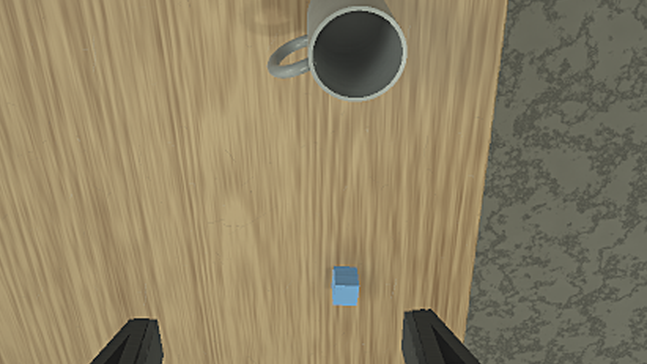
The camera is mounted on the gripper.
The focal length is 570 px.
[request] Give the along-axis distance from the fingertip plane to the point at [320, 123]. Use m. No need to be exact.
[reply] 0.39 m
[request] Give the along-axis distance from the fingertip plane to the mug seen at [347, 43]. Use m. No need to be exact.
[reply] 0.39 m
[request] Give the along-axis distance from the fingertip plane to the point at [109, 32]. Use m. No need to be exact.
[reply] 0.40 m
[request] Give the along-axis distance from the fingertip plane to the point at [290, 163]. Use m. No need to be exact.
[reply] 0.39 m
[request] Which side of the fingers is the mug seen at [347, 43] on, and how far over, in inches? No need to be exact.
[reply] 2 in to the right
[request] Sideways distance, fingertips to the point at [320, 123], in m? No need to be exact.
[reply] 0.03 m to the right
